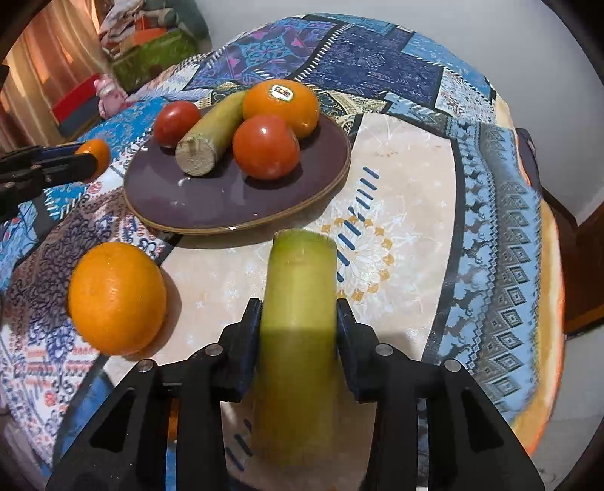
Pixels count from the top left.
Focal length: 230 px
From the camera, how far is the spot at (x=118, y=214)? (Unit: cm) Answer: 15.2 cm
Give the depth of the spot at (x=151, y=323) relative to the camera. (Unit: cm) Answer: 9.7 cm
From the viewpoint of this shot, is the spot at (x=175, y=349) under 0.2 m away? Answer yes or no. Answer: Yes
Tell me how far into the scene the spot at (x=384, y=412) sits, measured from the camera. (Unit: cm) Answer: 4.9 cm
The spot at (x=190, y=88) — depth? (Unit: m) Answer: 0.314 m
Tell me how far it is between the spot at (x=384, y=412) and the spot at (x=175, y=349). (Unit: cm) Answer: 10.8 cm
